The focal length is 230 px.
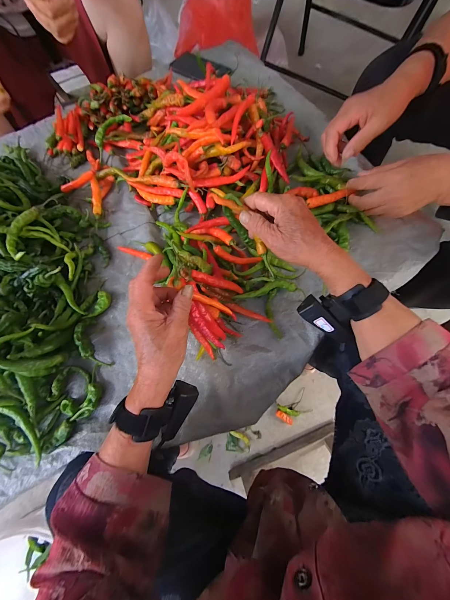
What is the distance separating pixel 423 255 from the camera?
1.342 ft

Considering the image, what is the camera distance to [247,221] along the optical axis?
11.43 inches

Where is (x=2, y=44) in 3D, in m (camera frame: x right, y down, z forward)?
(-0.619, -0.711, 0.653)

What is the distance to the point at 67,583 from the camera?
0.204 meters

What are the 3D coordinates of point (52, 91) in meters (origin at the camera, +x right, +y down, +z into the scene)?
(-0.597, -0.722, 0.812)

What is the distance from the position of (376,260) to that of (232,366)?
306mm

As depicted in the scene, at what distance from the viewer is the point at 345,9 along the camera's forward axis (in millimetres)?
1087

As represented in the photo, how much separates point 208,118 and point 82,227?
1.003ft

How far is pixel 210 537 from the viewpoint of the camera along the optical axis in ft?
0.989

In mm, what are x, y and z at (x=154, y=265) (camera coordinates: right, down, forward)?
(-79, -39, 265)

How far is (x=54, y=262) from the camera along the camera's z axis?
15.77 inches

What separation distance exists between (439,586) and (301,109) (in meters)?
0.752

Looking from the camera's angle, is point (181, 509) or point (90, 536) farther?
point (181, 509)

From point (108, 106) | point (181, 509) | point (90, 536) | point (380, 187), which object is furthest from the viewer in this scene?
point (108, 106)

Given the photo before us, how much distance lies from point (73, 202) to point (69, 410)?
1.345 ft

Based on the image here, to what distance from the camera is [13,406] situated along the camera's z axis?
13.19 inches

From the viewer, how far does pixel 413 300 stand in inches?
20.98

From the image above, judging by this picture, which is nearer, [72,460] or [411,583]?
[411,583]

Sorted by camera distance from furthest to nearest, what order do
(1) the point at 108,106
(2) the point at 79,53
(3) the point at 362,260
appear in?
(2) the point at 79,53, (1) the point at 108,106, (3) the point at 362,260

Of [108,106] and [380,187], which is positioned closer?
[380,187]

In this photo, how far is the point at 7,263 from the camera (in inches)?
14.47

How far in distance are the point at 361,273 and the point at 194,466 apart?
71.9 cm

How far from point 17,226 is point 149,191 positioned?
0.720ft
